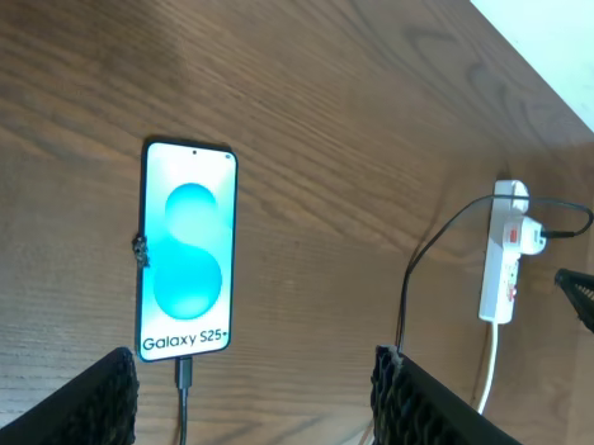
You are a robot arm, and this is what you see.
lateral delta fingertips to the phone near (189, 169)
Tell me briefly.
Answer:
The lateral offset of the phone near (189, 169) from the gripper fingertips is 53 millimetres left.
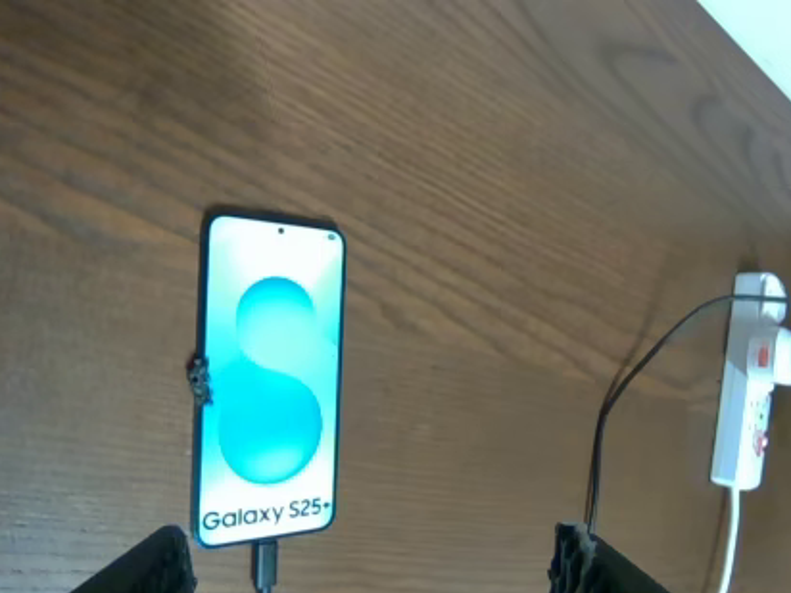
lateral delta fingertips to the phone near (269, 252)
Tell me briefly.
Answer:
The lateral offset of the phone near (269, 252) from the gripper fingertips is 54 millimetres left.
